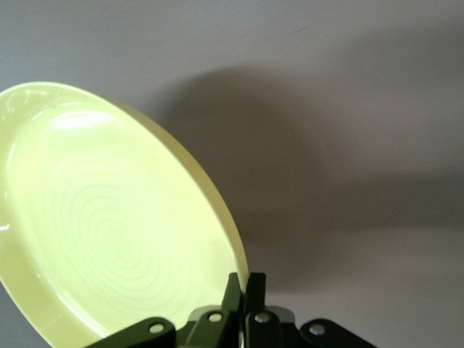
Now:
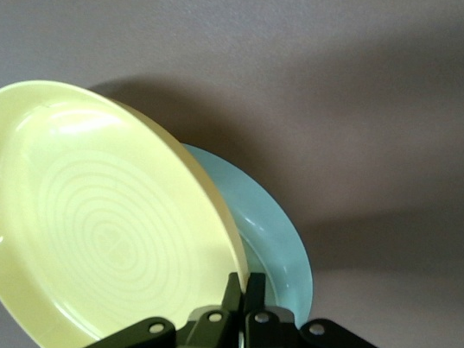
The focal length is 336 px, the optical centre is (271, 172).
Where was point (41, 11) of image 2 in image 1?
hidden
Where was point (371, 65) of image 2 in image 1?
[229, 182]
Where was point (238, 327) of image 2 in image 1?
on the gripper
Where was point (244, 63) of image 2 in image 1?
hidden
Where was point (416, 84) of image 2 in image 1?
[253, 195]
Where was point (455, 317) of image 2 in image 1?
hidden
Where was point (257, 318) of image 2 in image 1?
on the gripper
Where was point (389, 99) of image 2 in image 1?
[240, 202]
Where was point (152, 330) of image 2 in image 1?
on the gripper
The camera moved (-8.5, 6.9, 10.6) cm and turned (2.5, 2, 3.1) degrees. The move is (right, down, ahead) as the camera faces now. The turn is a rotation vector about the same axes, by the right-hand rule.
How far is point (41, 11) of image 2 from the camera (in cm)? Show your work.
In image 1: hidden, so can't triangulate
Estimated depth ≈ 17.9 cm
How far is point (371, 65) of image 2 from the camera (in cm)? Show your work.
In image 1: (229, 182)
Lens distortion: small
Corrected for the turn = (229, 182) rotated by (-2.5, -2, -3.1) degrees = (218, 199)
Shift in x = 218 - 371 = -153 px
Pixels from centre = 218 - 271 = -53 px
Depth = (focal length * move right - pixels from centre * move ahead) / shift = (336 * (-8.5) - (-53) * 10.6) / (-153) = (-2856 - (-561.8)) / (-153) = -2294.2 / (-153) = 15.0 cm
